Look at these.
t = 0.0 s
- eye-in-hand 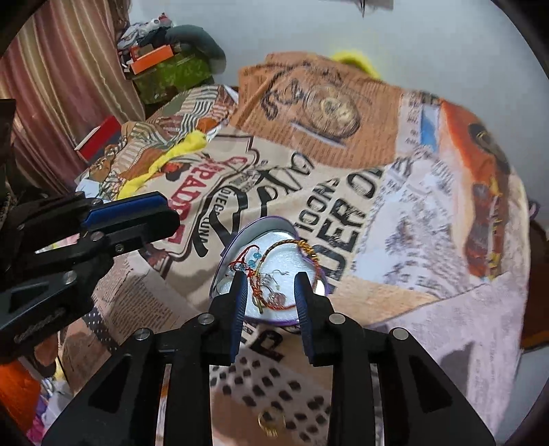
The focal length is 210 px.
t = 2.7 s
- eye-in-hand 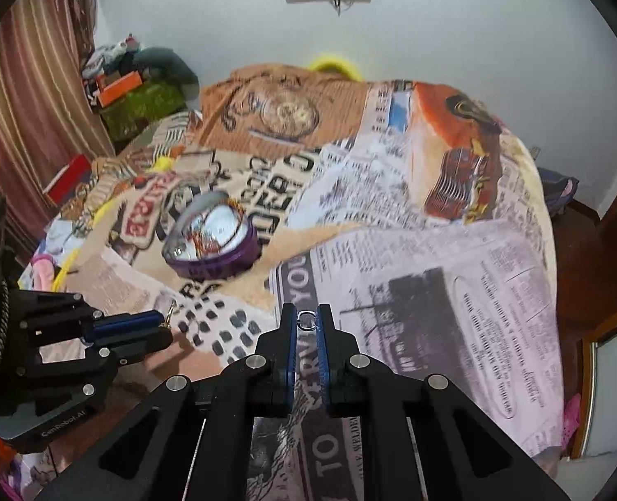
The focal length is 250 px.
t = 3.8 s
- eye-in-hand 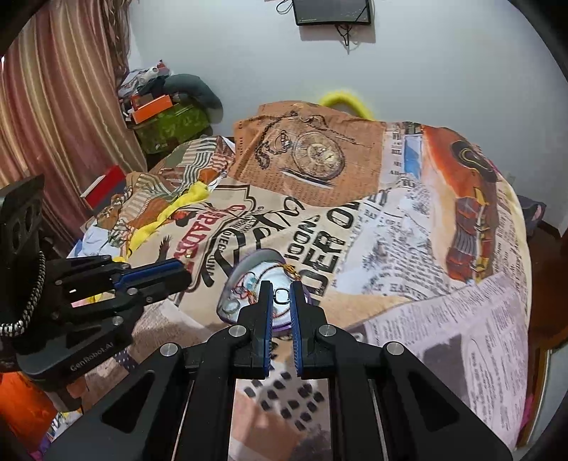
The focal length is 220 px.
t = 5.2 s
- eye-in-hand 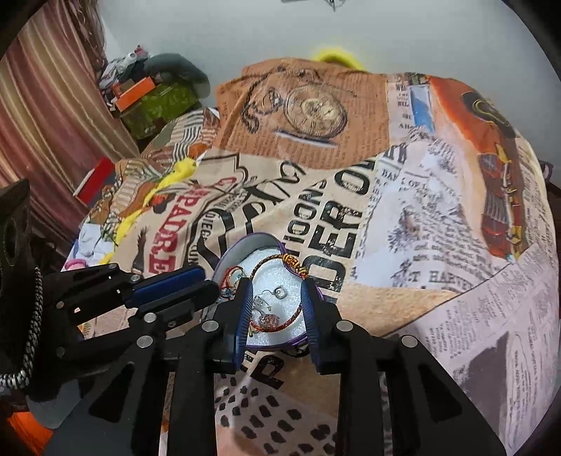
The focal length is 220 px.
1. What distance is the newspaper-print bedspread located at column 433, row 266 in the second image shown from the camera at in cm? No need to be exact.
I'd say 20cm.
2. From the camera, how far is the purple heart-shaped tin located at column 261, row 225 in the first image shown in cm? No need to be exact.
Depth: 20cm.
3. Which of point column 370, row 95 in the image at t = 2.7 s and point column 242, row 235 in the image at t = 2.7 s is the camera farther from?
point column 370, row 95 in the image at t = 2.7 s
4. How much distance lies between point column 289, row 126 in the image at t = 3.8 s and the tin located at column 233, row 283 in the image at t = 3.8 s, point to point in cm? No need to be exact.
That's roughly 40cm.
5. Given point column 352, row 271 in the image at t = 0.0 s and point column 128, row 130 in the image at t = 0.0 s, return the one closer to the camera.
The closer one is point column 352, row 271 in the image at t = 0.0 s.
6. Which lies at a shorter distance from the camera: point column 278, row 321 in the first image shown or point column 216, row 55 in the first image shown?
Point column 278, row 321 in the first image shown, I think.
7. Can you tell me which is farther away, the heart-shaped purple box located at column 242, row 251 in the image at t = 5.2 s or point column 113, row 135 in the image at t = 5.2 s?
Point column 113, row 135 in the image at t = 5.2 s is the farther one.
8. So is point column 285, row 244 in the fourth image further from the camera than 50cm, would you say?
Nope
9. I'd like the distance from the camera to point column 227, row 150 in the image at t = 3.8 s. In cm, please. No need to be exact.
Point column 227, row 150 in the image at t = 3.8 s sits about 89cm away.
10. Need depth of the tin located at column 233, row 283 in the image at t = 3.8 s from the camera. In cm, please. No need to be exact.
About 25cm.
